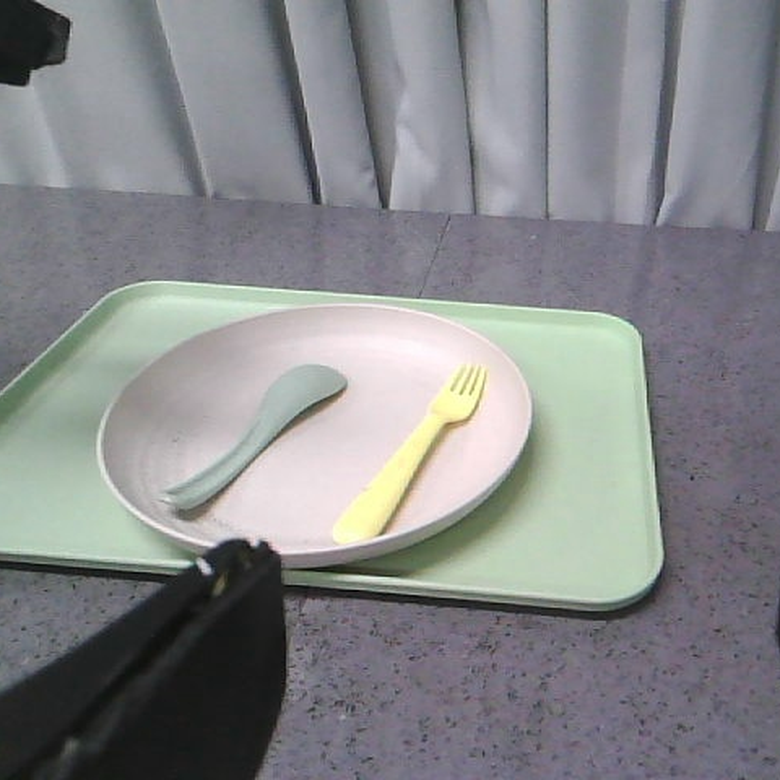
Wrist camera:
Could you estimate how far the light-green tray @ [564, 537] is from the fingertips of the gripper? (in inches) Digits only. 11.4
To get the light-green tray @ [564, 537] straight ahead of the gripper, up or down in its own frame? down
